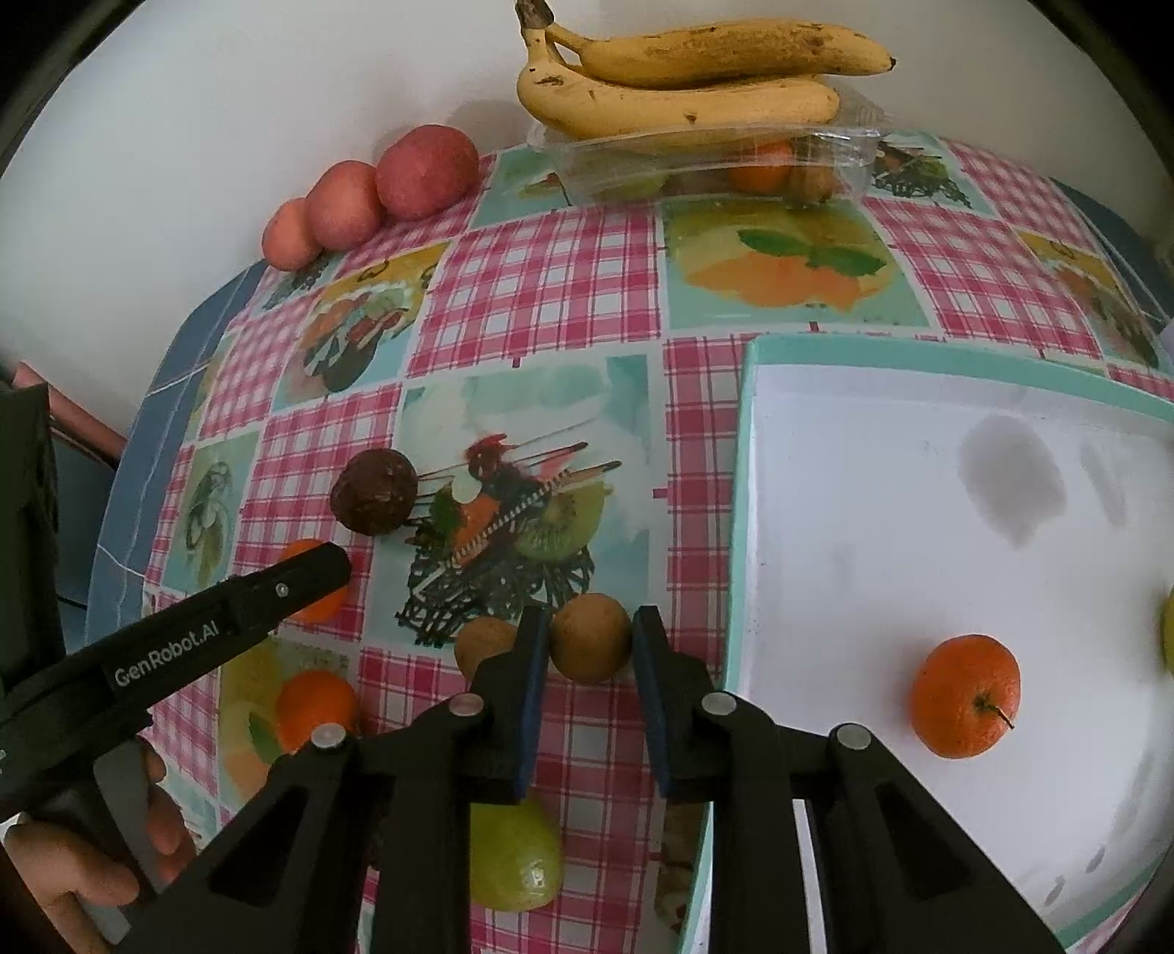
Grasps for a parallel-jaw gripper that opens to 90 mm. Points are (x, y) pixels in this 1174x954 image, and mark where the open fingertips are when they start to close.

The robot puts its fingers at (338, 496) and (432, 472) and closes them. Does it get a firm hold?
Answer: Yes

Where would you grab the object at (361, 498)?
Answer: [[376, 436], [390, 583]]

